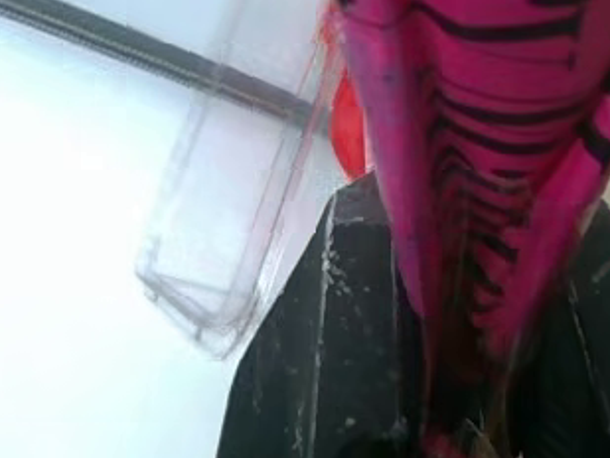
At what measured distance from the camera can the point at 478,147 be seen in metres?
0.06

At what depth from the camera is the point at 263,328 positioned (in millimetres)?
66

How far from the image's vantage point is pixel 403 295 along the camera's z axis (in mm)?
64

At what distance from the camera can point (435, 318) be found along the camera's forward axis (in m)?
0.07

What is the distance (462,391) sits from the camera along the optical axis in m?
0.07

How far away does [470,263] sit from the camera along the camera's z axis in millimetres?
62

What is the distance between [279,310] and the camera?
0.216ft

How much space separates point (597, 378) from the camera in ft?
0.20

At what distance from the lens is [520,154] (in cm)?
5.4
